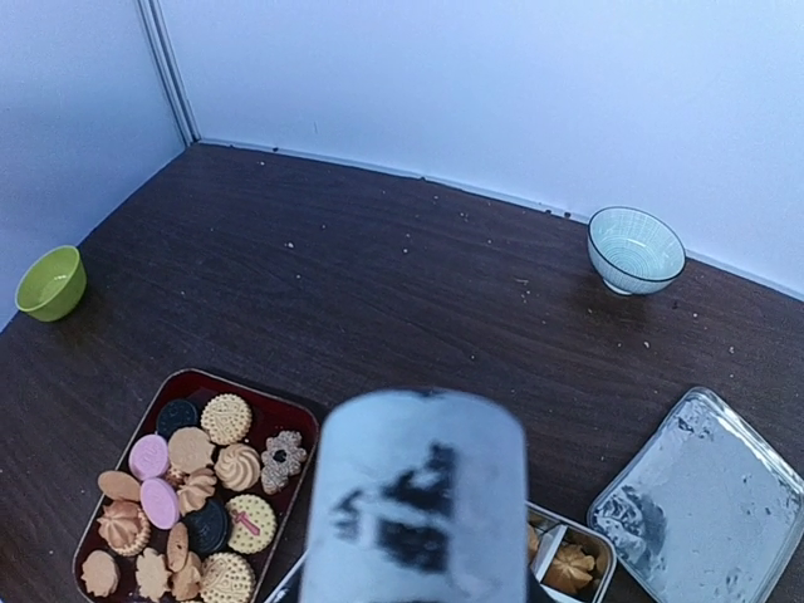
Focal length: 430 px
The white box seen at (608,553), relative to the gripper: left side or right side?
Right.
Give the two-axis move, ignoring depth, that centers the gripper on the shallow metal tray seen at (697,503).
Right: 245 mm and down: 184 mm.
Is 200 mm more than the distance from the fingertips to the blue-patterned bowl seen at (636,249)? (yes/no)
No.
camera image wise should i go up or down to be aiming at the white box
Down.
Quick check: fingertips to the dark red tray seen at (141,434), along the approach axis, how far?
~181 mm.
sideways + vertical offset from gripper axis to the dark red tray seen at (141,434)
Left: 244 mm and down: 154 mm.
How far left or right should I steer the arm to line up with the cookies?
Left: 172 mm.
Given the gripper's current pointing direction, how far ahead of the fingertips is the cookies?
~128 mm.
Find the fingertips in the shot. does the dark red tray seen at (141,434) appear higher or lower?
Higher.
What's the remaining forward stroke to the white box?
~79 mm.
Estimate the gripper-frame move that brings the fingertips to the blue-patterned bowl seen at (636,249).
Right: 255 mm, down: 37 mm and forward: 359 mm.
